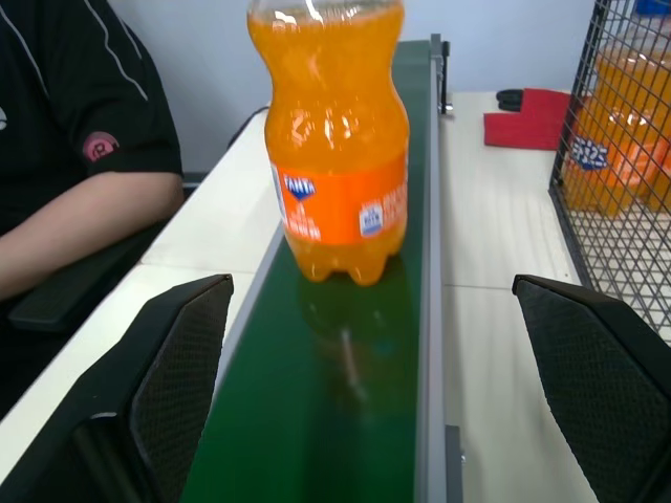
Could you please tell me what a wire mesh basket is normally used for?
Holding or storing items
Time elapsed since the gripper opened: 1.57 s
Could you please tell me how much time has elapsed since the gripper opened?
It has been 1.57 s since the gripper opened.
How far would I have to move to get from the bottle @ (x=337, y=157) to pixel (x=164, y=149) in a straight line? Tell me briefly.
I'd say 0.431 m.
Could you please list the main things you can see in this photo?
Bottles, conveyor belt, wire basket, person's arm, gripper fingers
camera to pixel (x=189, y=365) distance pls
Tell me briefly.
It's roughly 0.073 m from the lens.
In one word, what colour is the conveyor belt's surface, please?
Green
